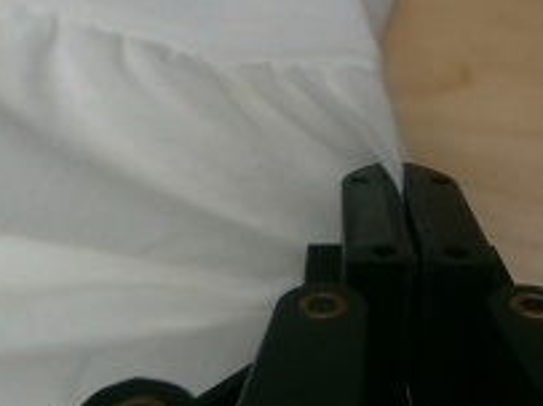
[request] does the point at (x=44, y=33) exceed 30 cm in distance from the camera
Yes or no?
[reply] no
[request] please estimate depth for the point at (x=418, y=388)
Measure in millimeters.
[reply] 78
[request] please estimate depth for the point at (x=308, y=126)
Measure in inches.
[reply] 5.5
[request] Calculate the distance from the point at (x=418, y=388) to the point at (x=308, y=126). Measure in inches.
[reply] 3.0
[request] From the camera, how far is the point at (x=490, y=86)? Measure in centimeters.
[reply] 15.2
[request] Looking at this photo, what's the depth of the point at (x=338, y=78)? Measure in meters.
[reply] 0.146
